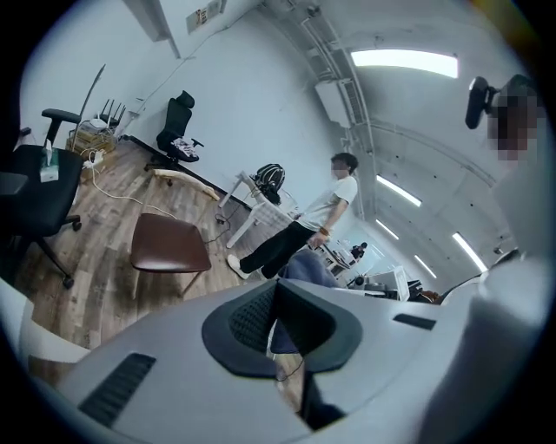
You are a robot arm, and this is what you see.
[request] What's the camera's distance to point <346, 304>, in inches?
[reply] 2.5
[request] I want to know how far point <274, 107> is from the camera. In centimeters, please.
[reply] 199.2
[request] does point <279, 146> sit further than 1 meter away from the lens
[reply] yep
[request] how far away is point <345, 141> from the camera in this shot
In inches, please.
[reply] 102.0
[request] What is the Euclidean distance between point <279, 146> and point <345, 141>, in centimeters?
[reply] 156.7
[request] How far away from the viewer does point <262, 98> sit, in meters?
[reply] 1.808
